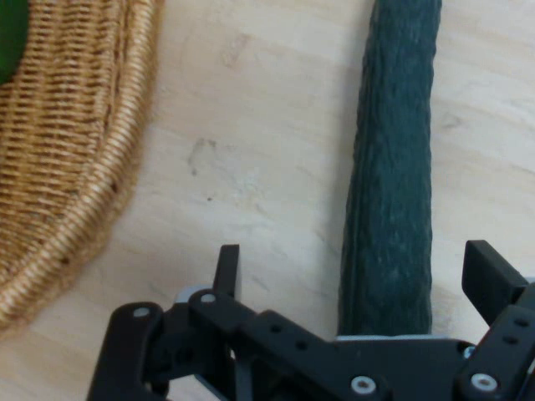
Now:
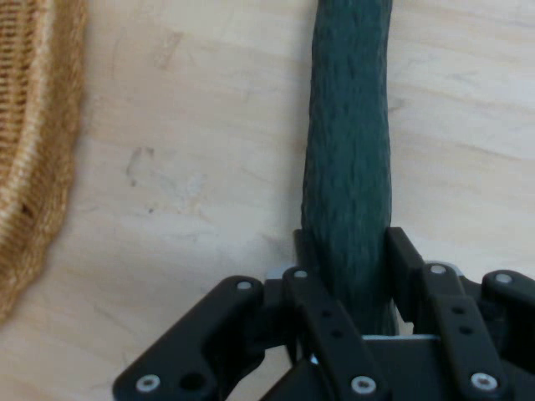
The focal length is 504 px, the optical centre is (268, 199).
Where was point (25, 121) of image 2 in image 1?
[120, 104]
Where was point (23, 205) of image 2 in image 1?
[114, 181]
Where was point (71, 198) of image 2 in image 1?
[133, 181]
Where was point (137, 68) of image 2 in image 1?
[205, 63]
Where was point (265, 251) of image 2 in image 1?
[317, 248]
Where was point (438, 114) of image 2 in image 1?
[492, 135]
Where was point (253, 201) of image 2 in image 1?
[308, 200]
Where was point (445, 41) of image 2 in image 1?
[503, 66]
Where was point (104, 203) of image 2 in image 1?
[165, 189]
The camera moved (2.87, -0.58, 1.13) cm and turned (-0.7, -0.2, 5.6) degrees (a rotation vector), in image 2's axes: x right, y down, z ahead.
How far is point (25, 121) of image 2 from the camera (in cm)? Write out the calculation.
Match in image 1: (120, 104)
Lens distortion: small
Corrected for the turn = (120, 104) rotated by (0.7, 0.2, -5.6) degrees = (113, 113)
Parallax in x = 113 - 25 = 88 px
Pixels from centre = 113 - 268 = -155 px
Depth = (focal length * move right - pixels from centre * move ahead) / parallax = (504 * 2.87 - (-155) * 1.13) / 88 = (1446.48 - (-175.15)) / 88 = 1621.63 / 88 = 18.4 cm
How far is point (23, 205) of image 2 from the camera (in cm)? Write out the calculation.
Match in image 1: (114, 181)
Lens distortion: small
Corrected for the turn = (114, 181) rotated by (0.7, 0.2, -5.6) degrees = (115, 190)
Parallax in x = 115 - 23 = 92 px
Pixels from centre = 115 - 268 = -153 px
Depth = (focal length * move right - pixels from centre * move ahead) / parallax = (504 * 2.87 - (-153) * 1.13) / 92 = (1446.48 - (-172.89)) / 92 = 1619.37 / 92 = 17.6 cm
